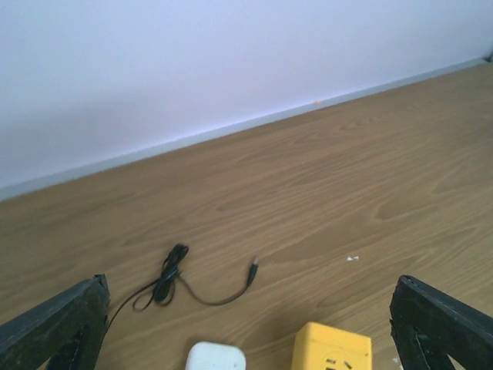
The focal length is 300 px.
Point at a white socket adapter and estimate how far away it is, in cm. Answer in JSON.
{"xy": [206, 354], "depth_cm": 28.7}
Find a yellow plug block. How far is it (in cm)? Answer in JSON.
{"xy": [324, 347], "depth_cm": 26.1}
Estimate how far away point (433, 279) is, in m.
0.369
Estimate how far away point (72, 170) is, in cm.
42.7
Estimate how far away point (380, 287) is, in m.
0.358
